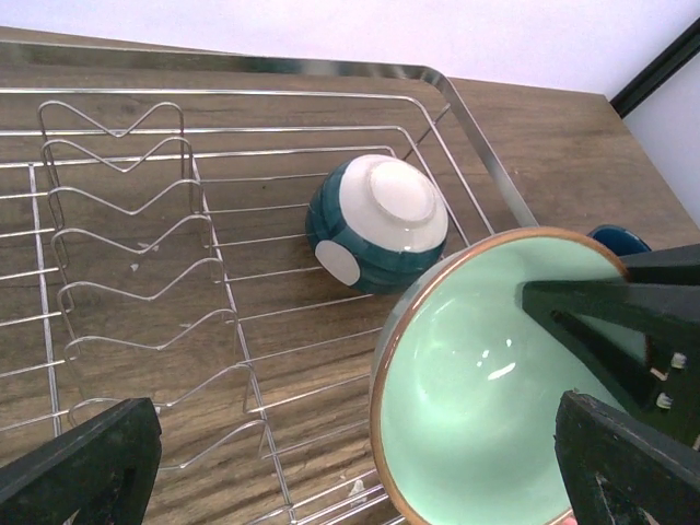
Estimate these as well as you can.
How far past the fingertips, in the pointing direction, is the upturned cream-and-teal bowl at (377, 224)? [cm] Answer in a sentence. The fingertips would draw even with the upturned cream-and-teal bowl at (377, 224) after a forward move of 21.6cm.
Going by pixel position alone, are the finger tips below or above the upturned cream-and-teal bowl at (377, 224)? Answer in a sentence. The finger tips appear below the upturned cream-and-teal bowl at (377, 224) in the image.
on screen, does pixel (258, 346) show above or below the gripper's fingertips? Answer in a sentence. Pixel (258, 346) appears above the gripper's fingertips in the image.
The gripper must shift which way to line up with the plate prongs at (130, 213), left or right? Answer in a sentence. For alignment with the plate prongs at (130, 213), the direction of travel is left.
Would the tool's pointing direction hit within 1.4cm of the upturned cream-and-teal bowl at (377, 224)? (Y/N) N
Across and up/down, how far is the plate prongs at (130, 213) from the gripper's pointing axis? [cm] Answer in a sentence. In gripper coordinates, pointing the fingers straight at the plate prongs at (130, 213) calls for a shift of 17.4cm to the left and 3.0cm down.
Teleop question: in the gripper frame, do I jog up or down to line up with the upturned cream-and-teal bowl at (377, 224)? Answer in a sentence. For pointing at the upturned cream-and-teal bowl at (377, 224), the required vertical shift in gripper coordinates is down.
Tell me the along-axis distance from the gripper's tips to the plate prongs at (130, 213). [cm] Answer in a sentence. Along the tool axis, the plate prongs at (130, 213) sits beyond the tool tip by 24.4cm.
